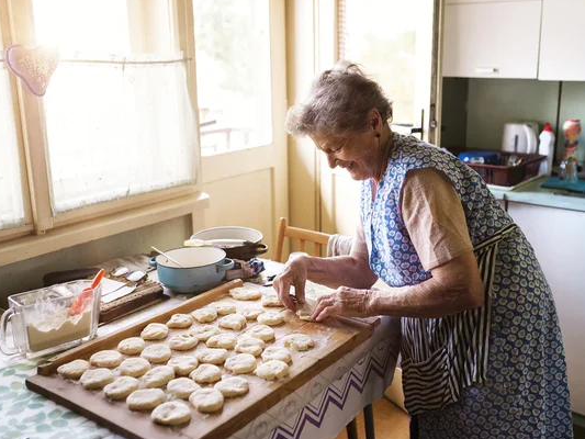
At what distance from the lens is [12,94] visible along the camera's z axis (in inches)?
67.6

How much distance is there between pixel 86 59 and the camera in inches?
73.9

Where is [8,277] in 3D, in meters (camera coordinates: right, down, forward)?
(-0.82, 0.17, 1.77)

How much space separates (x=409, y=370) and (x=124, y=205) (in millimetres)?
1109

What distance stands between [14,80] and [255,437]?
3.96 feet

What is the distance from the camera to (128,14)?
87.2 inches

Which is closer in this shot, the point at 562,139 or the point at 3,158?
the point at 3,158

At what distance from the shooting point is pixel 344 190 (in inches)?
125

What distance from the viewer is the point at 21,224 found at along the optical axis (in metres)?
1.78

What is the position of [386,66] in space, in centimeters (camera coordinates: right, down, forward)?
(45, -73, 291)

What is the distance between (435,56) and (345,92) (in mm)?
1381

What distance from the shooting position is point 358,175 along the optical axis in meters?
1.54

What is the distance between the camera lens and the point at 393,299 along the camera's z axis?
1427mm

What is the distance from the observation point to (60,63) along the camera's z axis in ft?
5.96

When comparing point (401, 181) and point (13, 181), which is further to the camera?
point (13, 181)

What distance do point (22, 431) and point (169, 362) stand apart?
12.8 inches

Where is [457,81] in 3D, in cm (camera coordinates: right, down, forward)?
(83, -70, 306)

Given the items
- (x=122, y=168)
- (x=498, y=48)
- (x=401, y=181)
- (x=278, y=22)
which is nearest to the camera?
(x=401, y=181)

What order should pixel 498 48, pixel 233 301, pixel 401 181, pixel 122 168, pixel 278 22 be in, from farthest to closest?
1. pixel 278 22
2. pixel 498 48
3. pixel 122 168
4. pixel 233 301
5. pixel 401 181

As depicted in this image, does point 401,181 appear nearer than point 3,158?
Yes

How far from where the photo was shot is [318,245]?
7.24 ft

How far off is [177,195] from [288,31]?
1.33 meters

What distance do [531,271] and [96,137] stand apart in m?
1.37
